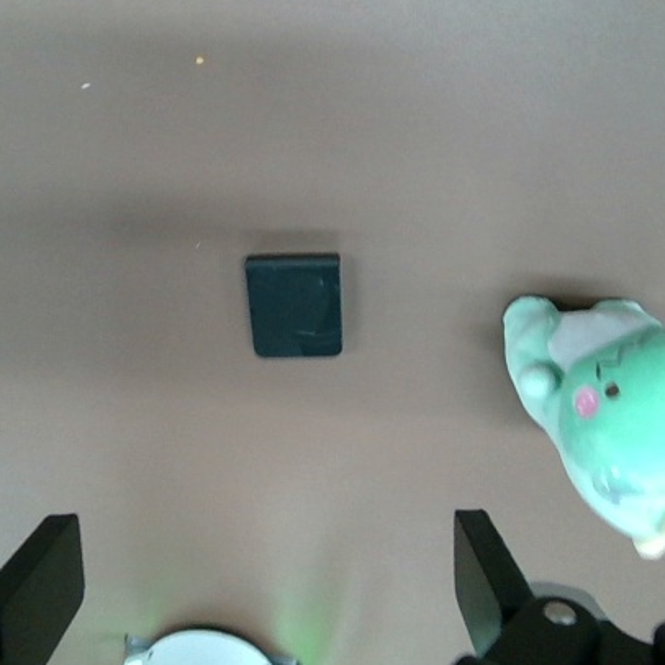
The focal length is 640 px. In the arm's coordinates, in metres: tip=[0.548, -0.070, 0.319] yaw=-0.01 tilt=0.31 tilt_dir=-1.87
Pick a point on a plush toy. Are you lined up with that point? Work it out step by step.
Plush toy: at (641, 438)
Where the gripper would land: (330, 194)
Gap right in the picture ≈ 0.172 m
Gap up in the picture ≈ -0.083 m
Picture right, in the arm's axes = (cos(yaw), sin(yaw)) = (cos(-0.01), sin(-0.01)) = (1.000, -0.010)
Picture up, in the arm's axes = (-sin(yaw), cos(yaw)) = (0.010, 1.000)
Move = gap right * picture right + gap up * picture up = 0.172 * (1.000, -0.010) + (-0.083) * (0.010, 1.000) = (0.171, -0.085) m
New position = tip + move = (0.548, -0.070) + (0.171, -0.085) = (0.719, -0.155) m
Length of the move = sqrt(0.171^2 + (-0.085)^2) = 0.191 m
Lined up (within 0.02 m)? 0.191 >= 0.02, so no
